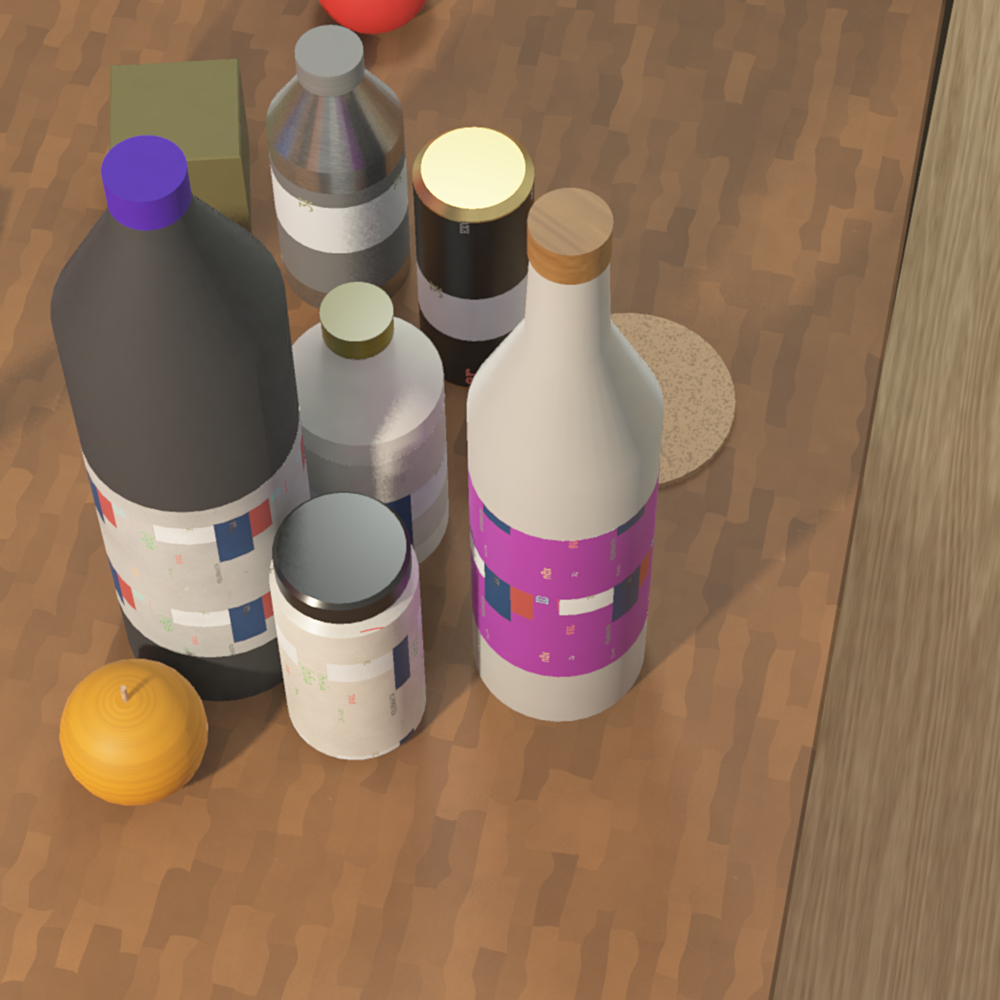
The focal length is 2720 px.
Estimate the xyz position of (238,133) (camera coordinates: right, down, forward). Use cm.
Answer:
(-12.3, -17.3, 128.4)

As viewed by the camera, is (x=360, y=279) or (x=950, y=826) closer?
(x=360, y=279)

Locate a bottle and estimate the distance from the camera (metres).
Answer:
(375, 410), 1.129 metres

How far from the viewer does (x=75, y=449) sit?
1263 mm

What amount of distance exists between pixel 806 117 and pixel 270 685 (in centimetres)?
41.3

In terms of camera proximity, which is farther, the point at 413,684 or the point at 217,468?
the point at 413,684

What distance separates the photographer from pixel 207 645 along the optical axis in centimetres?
114.9

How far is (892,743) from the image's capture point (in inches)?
86.69

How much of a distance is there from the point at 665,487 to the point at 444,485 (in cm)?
10.9

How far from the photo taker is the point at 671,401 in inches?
50.02

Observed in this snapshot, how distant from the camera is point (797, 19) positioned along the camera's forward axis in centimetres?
140.3

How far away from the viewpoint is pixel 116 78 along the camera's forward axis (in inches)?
51.29

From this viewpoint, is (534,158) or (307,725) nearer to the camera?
(307,725)

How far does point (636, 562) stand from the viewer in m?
1.10

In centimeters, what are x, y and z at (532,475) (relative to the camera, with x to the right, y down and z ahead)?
(1.2, -0.9, 102.7)

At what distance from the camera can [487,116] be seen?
136.9cm

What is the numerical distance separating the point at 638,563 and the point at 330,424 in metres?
0.14

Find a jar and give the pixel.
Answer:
[349,624]

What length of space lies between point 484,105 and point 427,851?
41.2cm
